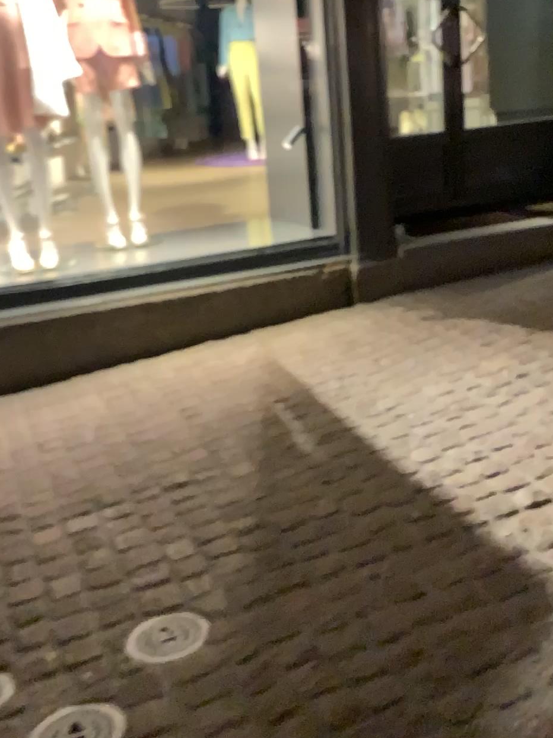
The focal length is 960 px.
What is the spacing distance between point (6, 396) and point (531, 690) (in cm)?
287

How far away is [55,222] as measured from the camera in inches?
188

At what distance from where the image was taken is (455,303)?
459cm

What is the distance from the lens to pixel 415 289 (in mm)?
4960

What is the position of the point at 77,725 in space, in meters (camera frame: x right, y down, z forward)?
(-0.43, 0.76, 2.13)

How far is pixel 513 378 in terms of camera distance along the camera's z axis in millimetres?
3643

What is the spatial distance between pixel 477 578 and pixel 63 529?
128 cm

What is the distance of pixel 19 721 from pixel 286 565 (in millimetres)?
787

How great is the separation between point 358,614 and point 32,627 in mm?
835

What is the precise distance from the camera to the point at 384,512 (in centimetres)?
284

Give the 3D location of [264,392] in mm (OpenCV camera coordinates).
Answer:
(-48, 91, 3888)

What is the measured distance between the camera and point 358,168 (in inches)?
186

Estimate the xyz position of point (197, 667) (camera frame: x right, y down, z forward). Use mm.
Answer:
(-180, 683, 2269)

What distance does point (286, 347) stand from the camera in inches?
172

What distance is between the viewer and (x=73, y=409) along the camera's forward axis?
3.99m

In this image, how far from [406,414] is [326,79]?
1.98 metres

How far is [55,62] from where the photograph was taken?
453 cm

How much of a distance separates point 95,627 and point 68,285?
2262 mm
